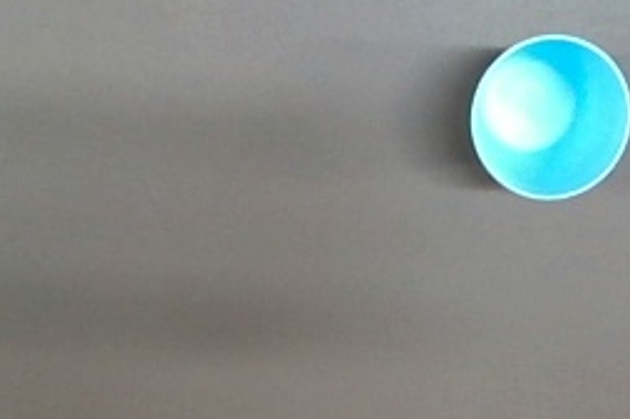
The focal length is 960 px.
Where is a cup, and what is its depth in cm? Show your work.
Location: (551, 105)
Endpoints: (551, 35), (551, 199)
Apparent size = 199 − 35 = 164 px
Actual size ≈ 8.2 cm
Depth = focal length × actual size / apparent size = 960 × 8.2 / 164 = 48.0 cm
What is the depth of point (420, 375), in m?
0.576
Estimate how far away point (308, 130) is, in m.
0.529
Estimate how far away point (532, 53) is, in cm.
50.0
